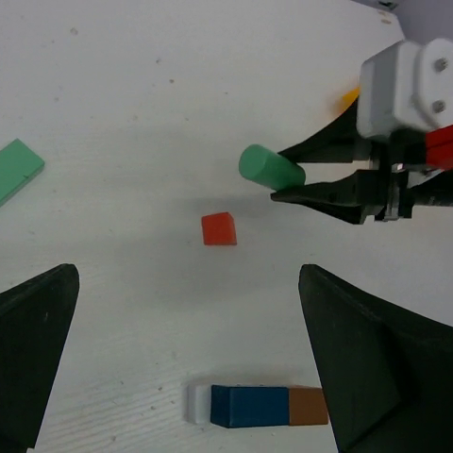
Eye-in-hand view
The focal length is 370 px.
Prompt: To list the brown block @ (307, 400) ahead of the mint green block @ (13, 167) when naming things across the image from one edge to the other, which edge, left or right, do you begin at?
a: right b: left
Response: a

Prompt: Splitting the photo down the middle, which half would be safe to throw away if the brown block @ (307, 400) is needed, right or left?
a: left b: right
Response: a

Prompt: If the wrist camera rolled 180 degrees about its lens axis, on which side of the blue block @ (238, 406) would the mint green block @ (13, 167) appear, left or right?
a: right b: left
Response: a

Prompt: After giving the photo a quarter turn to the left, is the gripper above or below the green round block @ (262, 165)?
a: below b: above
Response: a

